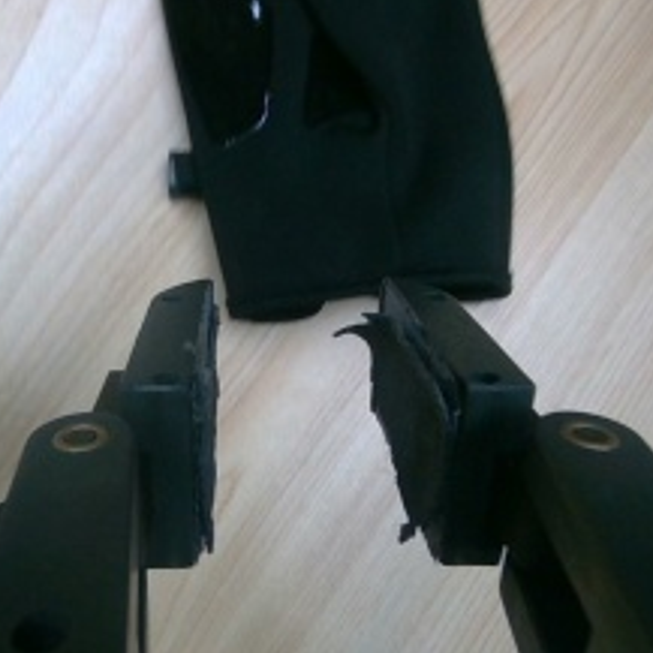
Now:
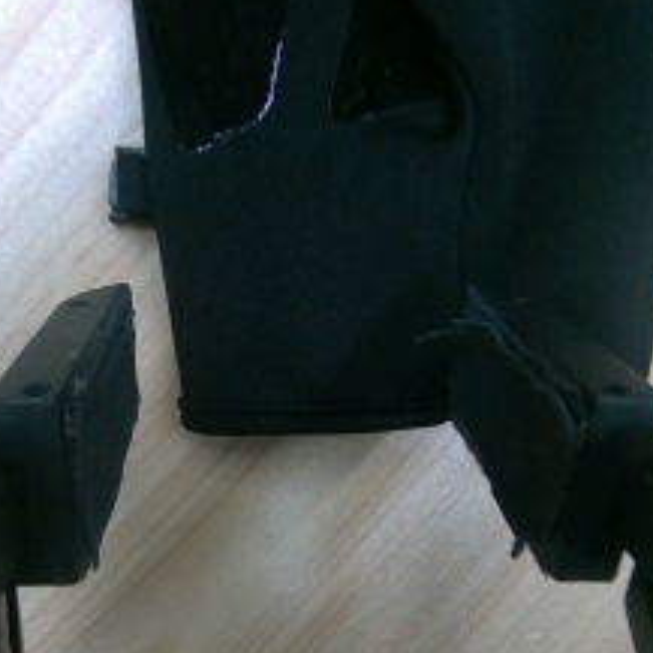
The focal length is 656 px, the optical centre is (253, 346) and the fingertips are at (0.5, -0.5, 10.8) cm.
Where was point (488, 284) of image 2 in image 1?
[410, 220]
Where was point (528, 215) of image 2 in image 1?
[428, 174]
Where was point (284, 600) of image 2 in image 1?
[309, 434]
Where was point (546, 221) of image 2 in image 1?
[439, 176]
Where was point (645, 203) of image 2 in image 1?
[495, 162]
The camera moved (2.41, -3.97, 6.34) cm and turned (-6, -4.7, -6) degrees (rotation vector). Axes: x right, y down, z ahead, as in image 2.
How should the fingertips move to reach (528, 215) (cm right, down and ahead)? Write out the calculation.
Match in image 1: (428, 174)
Lens distortion: small
Without the rotation = (428, 174) rotated by (6, 4.7, 6) degrees = (516, 116)
Disparity in y = 116 - 215 = -99 px
Pixels from centre = 116 - 346 = -230 px
Depth = (focal length × move down - pixels from centre × move ahead) / disparity = (656 × (-3.97) - (-230) × 6.34) / (-99) = (-2604.32 - (-1458.2)) / (-99) = -1146.12 / (-99) = 11.6 cm
Right of the camera = (x - centre x) × depth / focal length = (528 - 253) × 11.6 / 656 = 4.9 cm
Down from the camera = (y - centre y) × depth / focal length = (215 - 346) × 11.6 / 656 = -2.3 cm
From the fingertips = (right, down, depth) - fingertips = (4.9, -2.3, 11.6) - (0.5, -0.5, 10.8) = (4.4, -1.8, 0.8) cm
Between the fingers? maybe
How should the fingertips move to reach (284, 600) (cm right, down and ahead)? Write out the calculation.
Match in image 1: (309, 434)
Lens distortion: small
Without the rotation = (309, 434) rotated by (6, 4.7, 6) degrees = (357, 374)
Disparity in y = 374 - 600 = -226 px
Pixels from centre = 374 - 346 = 28 px
Depth = (focal length × move down - pixels from centre × move ahead) / disparity = (656 × (-3.97) - 28 × 6.34) / (-226) = (-2604.32 - 177.52) / (-226) = -2781.84 / (-226) = 12.3 cm
Right of the camera = (x - centre x) × depth / focal length = (284 - 253) × 12.3 / 656 = 0.6 cm
Down from the camera = (y - centre y) × depth / focal length = (600 - 346) × 12.3 / 656 = 4.8 cm
From the fingertips = (right, down, depth) - fingertips = (0.6, 4.8, 12.3) - (0.5, -0.5, 10.8) = (0.1, 5.3, 1.5) cm
Between the fingers? no
